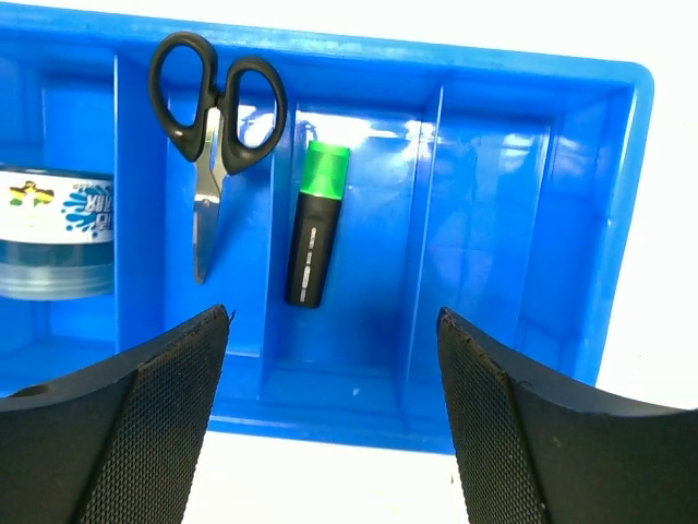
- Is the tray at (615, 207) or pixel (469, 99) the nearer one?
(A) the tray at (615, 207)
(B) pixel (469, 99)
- A
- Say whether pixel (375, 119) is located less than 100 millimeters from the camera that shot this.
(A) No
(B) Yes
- A
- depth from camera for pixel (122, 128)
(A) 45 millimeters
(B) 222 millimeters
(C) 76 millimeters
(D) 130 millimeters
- B
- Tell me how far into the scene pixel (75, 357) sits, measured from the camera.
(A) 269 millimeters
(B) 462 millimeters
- A
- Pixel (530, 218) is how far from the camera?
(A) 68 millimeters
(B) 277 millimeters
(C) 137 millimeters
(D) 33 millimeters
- B
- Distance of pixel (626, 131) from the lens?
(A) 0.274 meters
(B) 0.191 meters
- B
